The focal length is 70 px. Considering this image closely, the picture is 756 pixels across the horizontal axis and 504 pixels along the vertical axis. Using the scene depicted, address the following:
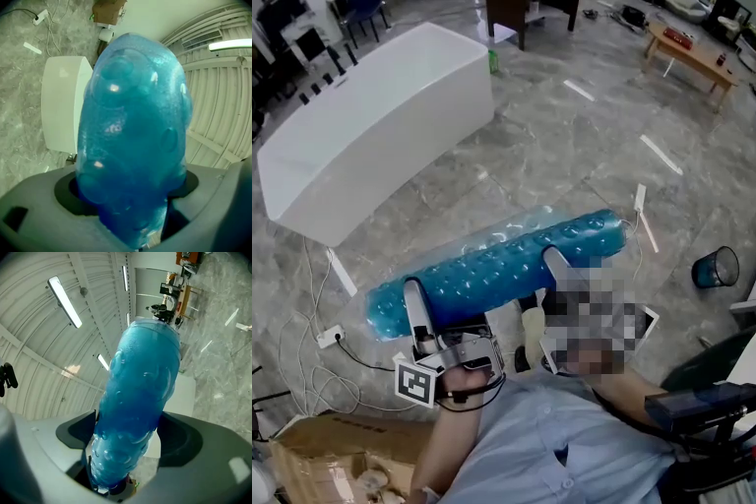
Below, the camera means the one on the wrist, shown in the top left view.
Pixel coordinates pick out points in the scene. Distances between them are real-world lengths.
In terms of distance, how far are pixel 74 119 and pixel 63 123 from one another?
0.903 feet

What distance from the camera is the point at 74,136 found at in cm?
129.2

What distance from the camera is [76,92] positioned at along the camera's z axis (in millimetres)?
925

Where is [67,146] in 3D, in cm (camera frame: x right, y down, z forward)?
(-97.8, 33.7, 105.2)

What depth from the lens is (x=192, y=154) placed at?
5.610 feet

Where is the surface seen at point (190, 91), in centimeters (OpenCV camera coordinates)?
(210.3, -112.1, 185.9)

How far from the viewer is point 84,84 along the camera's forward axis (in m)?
1.153

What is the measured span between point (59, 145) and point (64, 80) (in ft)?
3.031

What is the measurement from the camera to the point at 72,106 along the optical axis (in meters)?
0.969

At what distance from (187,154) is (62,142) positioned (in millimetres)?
3084

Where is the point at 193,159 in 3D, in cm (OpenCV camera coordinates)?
(199.1, 99.2, 164.1)

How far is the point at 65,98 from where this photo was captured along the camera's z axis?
865 millimetres

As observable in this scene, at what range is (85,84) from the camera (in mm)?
1156

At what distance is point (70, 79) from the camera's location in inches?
31.77

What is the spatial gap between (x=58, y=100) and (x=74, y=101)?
0.821ft

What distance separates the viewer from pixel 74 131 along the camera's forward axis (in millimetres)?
1242
